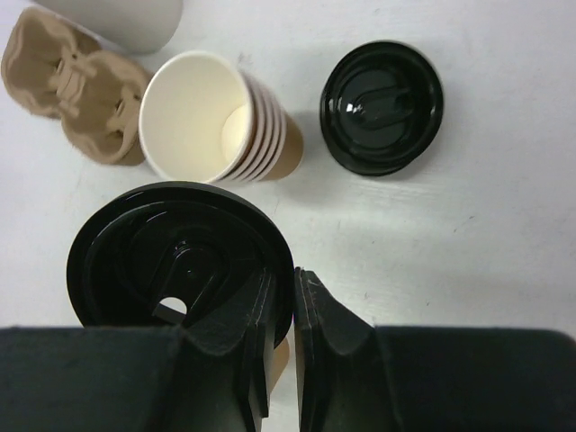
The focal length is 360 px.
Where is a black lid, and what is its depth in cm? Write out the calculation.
Pixel: (382, 99)
Endpoints: (320, 108), (443, 108)
Size in the image = 443 − 320 = 123 px
Real size ≈ 8.9 cm
Distance = focal length × real size / size in the image = 360 × 8.9 / 123 = 26.0 cm
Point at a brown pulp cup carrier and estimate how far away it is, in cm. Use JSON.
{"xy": [37, 67], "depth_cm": 41.7}
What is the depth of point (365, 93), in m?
0.269
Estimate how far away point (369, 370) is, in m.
0.038
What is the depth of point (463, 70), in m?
0.303
